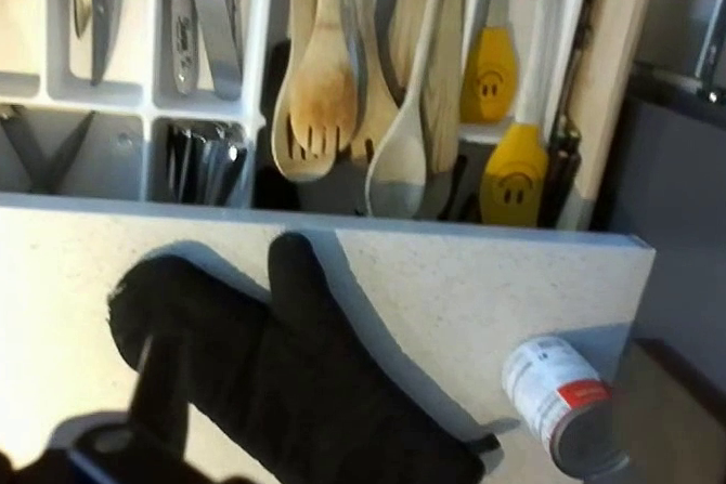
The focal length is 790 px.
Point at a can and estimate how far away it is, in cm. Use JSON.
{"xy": [557, 405], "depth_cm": 61.9}
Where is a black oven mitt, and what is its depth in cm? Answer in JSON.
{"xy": [302, 405], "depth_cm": 66.4}
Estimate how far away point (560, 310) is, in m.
0.71
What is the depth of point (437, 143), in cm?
73.9
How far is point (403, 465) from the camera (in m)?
0.69
